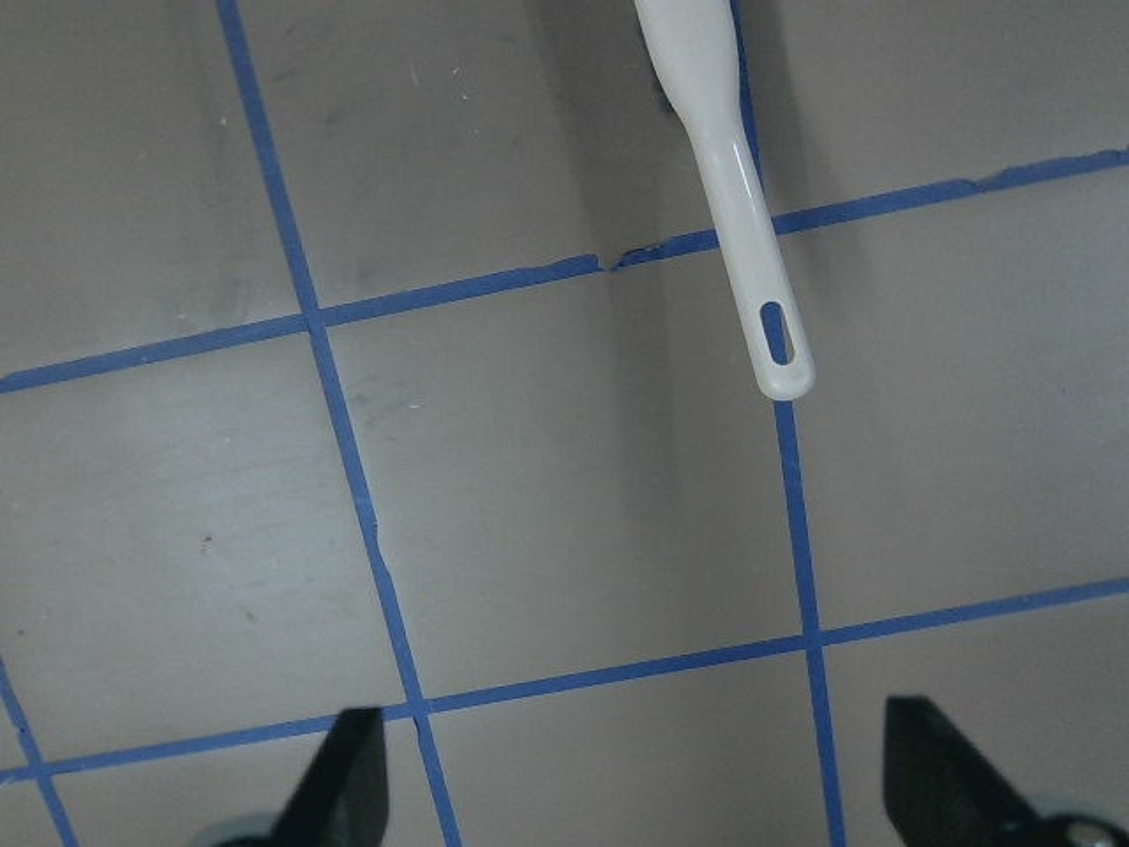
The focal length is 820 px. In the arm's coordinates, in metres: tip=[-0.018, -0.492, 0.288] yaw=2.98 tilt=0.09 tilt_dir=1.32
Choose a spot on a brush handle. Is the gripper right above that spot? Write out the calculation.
Brush handle: at (692, 43)
Going straight down, the gripper lands at: (598, 428)
Offset right in the image ~ 0.043 m
Offset up in the image ~ 0.179 m
Image right, in the arm's axes = (cos(yaw), sin(yaw)) = (cos(2.98), sin(2.98)) = (-0.987, 0.161)
Image up, in the arm's axes = (-sin(yaw), cos(yaw)) = (-0.161, -0.987)
Move = offset right * image right + offset up * image up = 0.043 * (-0.987, 0.161) + 0.179 * (-0.161, -0.987) = (-0.071, -0.170) m
Goal = tip + move = (-0.018, -0.492) + (-0.071, -0.170) = (-0.089, -0.662) m
Distance to move = sqrt((-0.071)**2 + (-0.170)**2) = 0.184 m
Lined up (within 0.02 m)? 0.184 >= 0.02, so no
